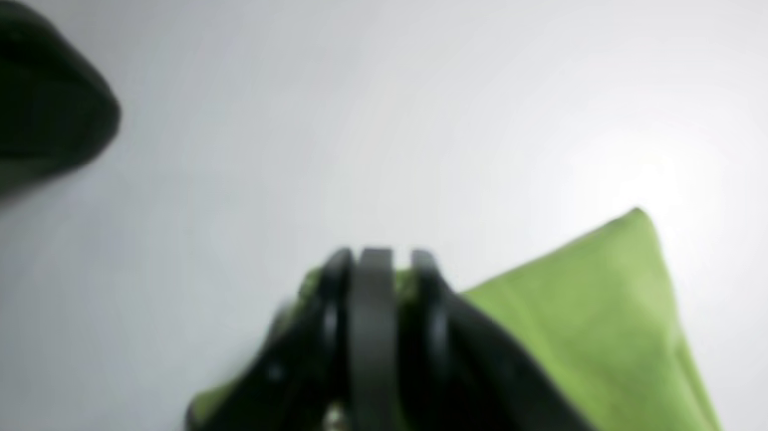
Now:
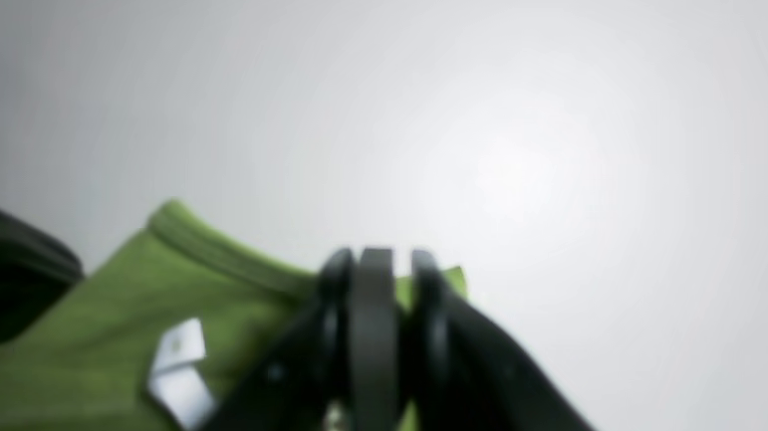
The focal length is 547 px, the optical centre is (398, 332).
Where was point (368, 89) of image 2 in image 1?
[704, 18]
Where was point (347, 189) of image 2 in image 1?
[683, 117]
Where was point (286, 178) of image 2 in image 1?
[620, 107]
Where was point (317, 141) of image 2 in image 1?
[652, 71]
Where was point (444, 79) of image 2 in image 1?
out of view
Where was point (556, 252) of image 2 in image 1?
out of view
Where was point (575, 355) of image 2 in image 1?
out of view
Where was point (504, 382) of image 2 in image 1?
on the gripper
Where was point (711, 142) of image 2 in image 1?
out of view
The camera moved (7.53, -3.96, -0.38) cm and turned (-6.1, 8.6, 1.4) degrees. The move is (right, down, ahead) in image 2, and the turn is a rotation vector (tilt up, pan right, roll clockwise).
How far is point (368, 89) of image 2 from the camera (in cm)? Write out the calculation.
Match in image 1: (704, 18)
Lens distortion: small
Corrected for the turn = (704, 18) rotated by (6.1, -8.6, -1.4) degrees = (612, -45)
Disparity in x = 612 - 368 = 244 px
Pixels from centre = 612 - 398 = 214 px
Depth = (focal length × move right - pixels from centre × move ahead) / disparity = (547 × 7.53 - 214 × (-0.38)) / 244 = (4118.91 - (-81.32)) / 244 = 4200.23 / 244 = 17.2 cm
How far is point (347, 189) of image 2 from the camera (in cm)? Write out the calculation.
Match in image 1: (683, 117)
Lens distortion: small
Corrected for the turn = (683, 117) rotated by (6.1, -8.6, -1.4) degrees = (590, 57)
Disparity in x = 590 - 347 = 243 px
Pixels from centre = 590 - 398 = 192 px
Depth = (focal length × move right - pixels from centre × move ahead) / disparity = (547 × 7.53 - 192 × (-0.38)) / 243 = (4118.91 - (-72.96)) / 243 = 4191.87 / 243 = 17.3 cm
